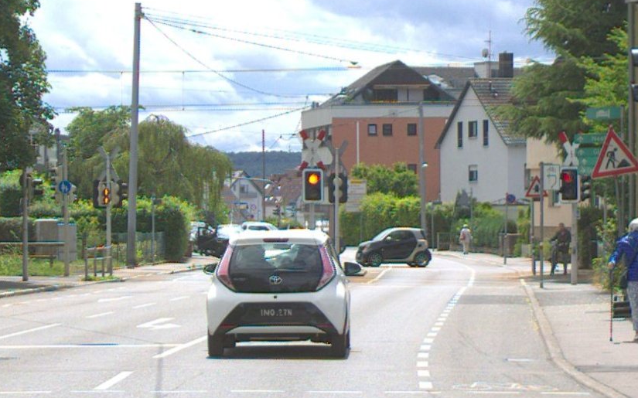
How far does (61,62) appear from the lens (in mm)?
74237

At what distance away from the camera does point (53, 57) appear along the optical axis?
233 ft

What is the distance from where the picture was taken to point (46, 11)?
68653mm

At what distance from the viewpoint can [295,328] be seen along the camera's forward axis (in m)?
29.9

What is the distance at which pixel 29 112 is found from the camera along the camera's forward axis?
220ft

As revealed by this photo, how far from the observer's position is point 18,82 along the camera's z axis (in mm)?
70825

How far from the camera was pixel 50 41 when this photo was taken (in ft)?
234
